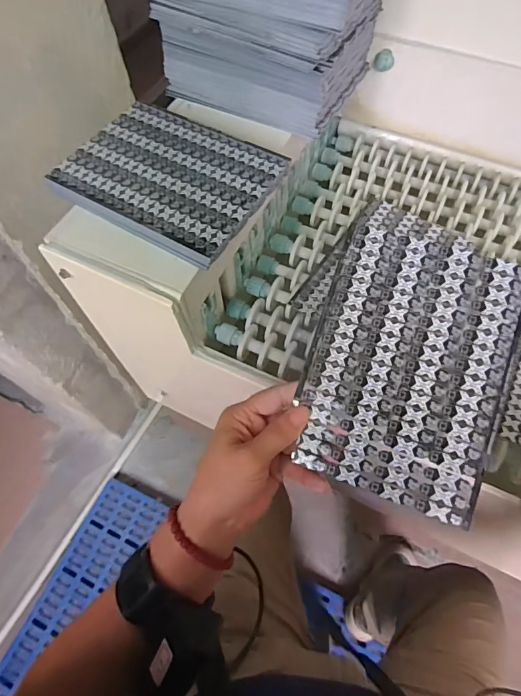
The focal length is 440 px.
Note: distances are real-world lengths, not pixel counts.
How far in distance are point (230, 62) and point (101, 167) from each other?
17.3 cm

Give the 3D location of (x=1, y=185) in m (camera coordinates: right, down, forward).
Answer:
(-0.364, -0.230, 0.604)

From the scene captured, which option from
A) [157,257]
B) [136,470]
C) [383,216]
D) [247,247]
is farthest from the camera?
[136,470]

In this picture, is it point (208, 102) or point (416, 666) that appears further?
point (416, 666)

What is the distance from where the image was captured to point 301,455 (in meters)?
0.343

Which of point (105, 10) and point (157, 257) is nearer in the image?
point (157, 257)

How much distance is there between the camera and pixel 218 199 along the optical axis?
0.397 meters

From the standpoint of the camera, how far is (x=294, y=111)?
0.438m

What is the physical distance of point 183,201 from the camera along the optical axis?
0.397 m

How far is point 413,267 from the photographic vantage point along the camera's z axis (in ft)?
1.103

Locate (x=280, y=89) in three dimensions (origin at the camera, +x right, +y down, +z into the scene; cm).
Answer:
(2.0, -26.6, 42.2)

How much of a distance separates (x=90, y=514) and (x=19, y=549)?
196mm

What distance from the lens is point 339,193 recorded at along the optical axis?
1.826ft

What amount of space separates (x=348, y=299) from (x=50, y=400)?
4.276 feet

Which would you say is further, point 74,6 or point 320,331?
point 74,6

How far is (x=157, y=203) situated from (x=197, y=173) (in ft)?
0.170

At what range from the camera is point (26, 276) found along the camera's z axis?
745 millimetres

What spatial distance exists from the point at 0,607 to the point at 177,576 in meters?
1.152

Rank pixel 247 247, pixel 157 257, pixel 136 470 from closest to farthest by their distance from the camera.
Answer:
1. pixel 157 257
2. pixel 247 247
3. pixel 136 470

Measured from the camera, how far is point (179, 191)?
1.323ft

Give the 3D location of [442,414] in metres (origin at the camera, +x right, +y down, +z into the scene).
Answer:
(0.134, 0.047, 0.324)

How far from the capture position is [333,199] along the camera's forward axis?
56.2 cm

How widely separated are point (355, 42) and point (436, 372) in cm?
35.7
